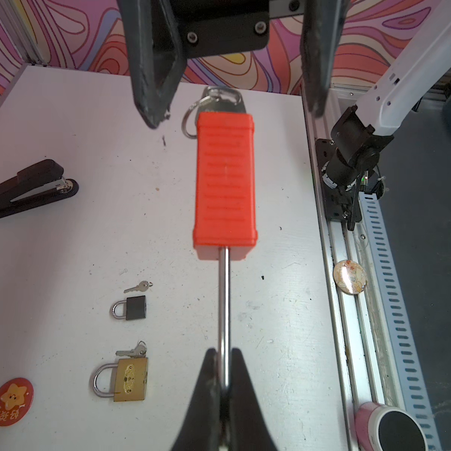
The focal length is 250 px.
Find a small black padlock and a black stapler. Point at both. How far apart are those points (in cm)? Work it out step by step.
Small black padlock: at (135, 304), depth ~ 39.3 cm
Black stapler: at (40, 185), depth ~ 43.8 cm
Gap in the image plane ~ 25.5 cm
Depth gap = 43.8 - 39.3 = 4.5 cm
Distance = sqrt(gap in the image plane**2 + depth gap**2) = sqrt(25.5**2 + 4.5**2) = 25.9 cm
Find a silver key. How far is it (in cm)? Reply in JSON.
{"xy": [145, 284], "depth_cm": 41.7}
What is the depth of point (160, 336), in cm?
38.6
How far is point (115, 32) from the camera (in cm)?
62.4
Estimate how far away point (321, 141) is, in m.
0.584
